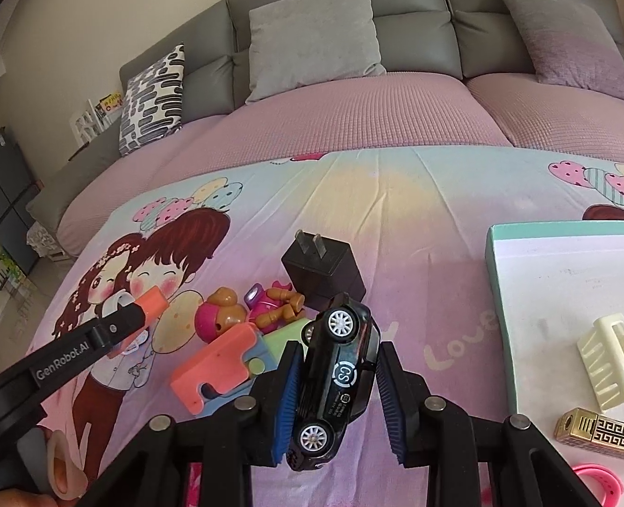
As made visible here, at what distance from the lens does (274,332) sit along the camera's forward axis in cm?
17.1

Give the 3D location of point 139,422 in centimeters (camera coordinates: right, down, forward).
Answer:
(-14.2, 13.0, 17.0)

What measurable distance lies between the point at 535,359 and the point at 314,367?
0.131 meters

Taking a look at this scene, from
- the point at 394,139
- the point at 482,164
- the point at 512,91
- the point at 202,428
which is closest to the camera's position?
the point at 202,428

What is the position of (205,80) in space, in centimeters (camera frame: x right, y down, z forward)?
(-42.0, -67.2, 91.2)

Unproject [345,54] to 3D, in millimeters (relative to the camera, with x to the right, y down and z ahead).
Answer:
(75, -533, 631)

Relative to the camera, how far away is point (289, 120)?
1.701ft

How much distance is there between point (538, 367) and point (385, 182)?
0.218 m

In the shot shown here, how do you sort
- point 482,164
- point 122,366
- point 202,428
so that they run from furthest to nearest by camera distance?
point 482,164 → point 122,366 → point 202,428

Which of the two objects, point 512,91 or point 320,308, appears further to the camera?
point 512,91

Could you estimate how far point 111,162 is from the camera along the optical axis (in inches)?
42.66

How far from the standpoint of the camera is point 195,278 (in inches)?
10.29

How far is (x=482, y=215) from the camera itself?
0.210m

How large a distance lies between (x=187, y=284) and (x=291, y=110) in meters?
0.454

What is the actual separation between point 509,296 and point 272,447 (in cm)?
16.8

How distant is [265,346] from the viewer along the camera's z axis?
6.40 inches

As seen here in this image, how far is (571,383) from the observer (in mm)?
99

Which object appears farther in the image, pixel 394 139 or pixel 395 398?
pixel 394 139

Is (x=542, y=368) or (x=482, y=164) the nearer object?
(x=542, y=368)

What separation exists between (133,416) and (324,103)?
23.28 inches

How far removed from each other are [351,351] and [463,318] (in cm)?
10.2

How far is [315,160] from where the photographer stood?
1.172 feet

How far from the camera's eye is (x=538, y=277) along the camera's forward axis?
152 mm
